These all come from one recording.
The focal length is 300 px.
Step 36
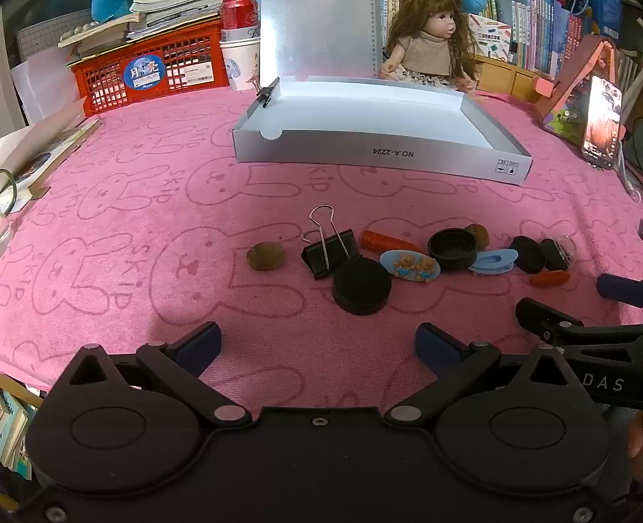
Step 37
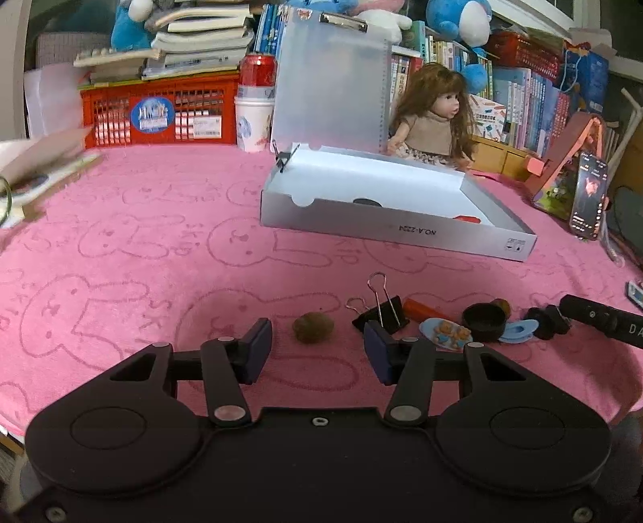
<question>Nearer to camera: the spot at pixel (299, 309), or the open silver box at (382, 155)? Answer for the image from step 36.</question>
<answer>The spot at pixel (299, 309)</answer>
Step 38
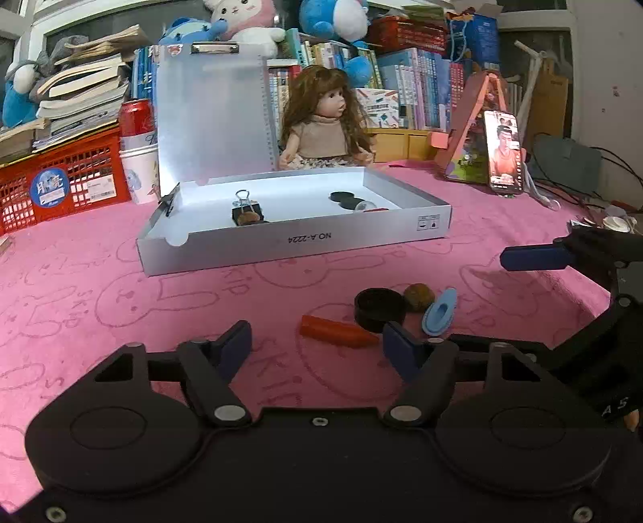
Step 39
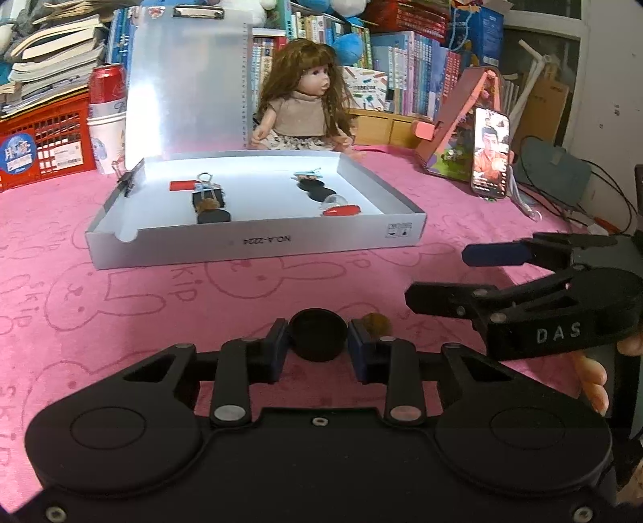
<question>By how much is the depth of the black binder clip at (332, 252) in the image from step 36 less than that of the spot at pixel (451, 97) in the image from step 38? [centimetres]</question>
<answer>54.7 cm</answer>
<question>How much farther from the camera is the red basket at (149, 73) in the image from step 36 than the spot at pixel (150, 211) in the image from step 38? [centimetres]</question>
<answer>6.6 cm</answer>
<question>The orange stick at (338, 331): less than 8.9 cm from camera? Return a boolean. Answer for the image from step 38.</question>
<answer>False</answer>
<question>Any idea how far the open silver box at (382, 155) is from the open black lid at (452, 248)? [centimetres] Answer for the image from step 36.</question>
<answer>11.8 cm</answer>
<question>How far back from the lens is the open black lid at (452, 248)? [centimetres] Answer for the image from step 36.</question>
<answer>18.6 cm</answer>
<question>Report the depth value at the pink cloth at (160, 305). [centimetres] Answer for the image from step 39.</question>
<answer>18.1 cm</answer>
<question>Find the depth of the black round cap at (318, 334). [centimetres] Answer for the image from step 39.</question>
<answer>16.3 cm</answer>
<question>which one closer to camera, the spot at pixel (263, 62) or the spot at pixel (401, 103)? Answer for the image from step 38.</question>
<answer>The spot at pixel (263, 62)</answer>
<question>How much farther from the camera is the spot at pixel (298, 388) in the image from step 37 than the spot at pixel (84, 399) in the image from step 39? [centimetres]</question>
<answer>9.5 cm</answer>
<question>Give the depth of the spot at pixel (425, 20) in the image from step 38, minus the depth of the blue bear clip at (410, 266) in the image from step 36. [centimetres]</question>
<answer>41.1 cm</answer>
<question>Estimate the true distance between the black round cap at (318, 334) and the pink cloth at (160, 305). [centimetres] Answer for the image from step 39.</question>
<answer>10.9 cm</answer>
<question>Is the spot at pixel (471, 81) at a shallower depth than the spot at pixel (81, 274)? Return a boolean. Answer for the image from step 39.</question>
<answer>False</answer>
